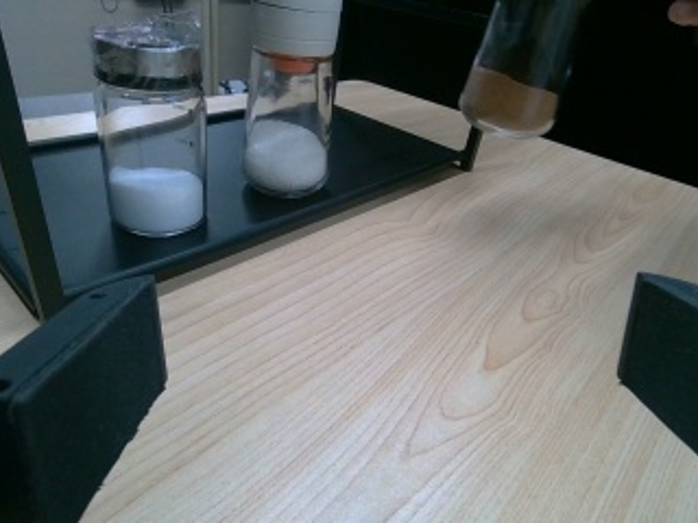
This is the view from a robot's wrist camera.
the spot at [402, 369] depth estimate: 25 cm.
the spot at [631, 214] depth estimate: 46 cm.
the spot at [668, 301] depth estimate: 9 cm.
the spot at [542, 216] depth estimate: 43 cm.
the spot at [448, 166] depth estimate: 50 cm.
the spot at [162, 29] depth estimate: 26 cm.
